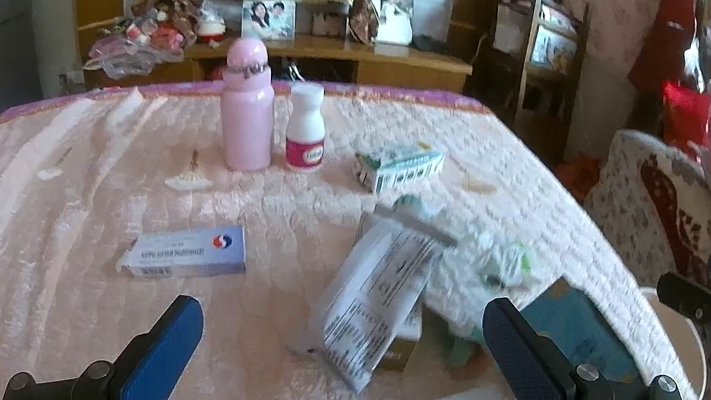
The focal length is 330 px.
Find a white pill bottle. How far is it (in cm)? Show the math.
Location: (306, 135)
Edges: (304, 170), (307, 83)
Size in the image = √((307 - 304)² + (170 - 83)²) = 87 px
True size ≈ 10.8 cm
Distance = focal length · true size / size in the image = 330 · 10.8 / 87 = 41.0 cm
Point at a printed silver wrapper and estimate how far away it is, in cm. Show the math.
Location: (375, 306)
Edges: (337, 273), (408, 317)
Size in the image = √((408 - 337)² + (317 - 273)²) = 84 px
True size ≈ 5.4 cm
Distance = focal length · true size / size in the image = 330 · 5.4 / 84 = 21.2 cm
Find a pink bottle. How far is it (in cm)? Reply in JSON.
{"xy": [246, 106], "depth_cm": 36.1}
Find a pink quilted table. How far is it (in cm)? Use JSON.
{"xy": [78, 192], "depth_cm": 34.3}
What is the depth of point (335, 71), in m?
1.463
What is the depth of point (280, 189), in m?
0.392
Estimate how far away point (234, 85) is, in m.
0.348
